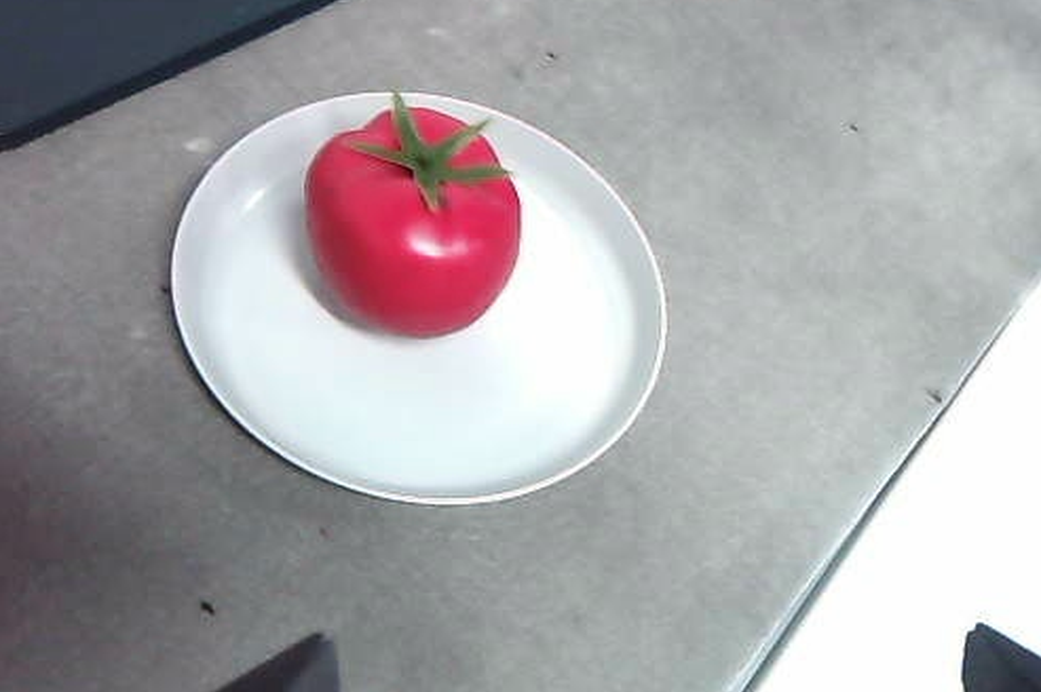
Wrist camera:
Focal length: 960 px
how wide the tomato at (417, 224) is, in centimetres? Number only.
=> 7.4
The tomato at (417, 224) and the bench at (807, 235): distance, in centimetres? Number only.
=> 21.8
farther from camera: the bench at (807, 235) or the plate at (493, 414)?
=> bench
